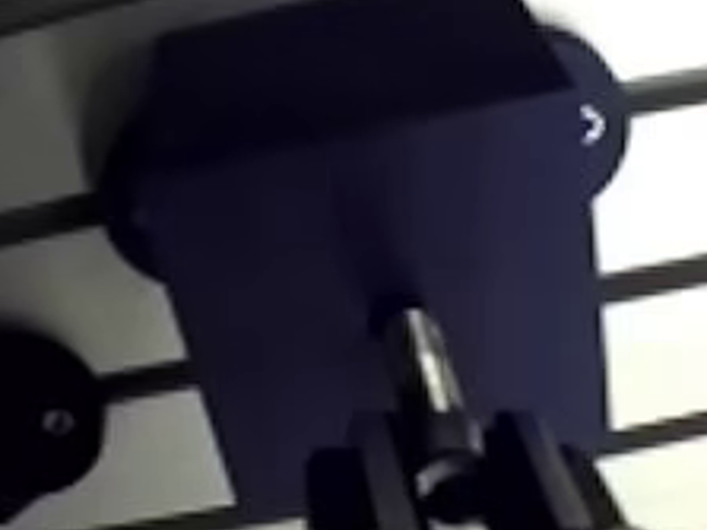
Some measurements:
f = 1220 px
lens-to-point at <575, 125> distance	20 cm
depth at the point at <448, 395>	19 cm
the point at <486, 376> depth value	22 cm
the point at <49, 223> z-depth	28 cm
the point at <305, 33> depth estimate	24 cm
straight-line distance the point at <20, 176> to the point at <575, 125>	13 cm
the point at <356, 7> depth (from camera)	25 cm
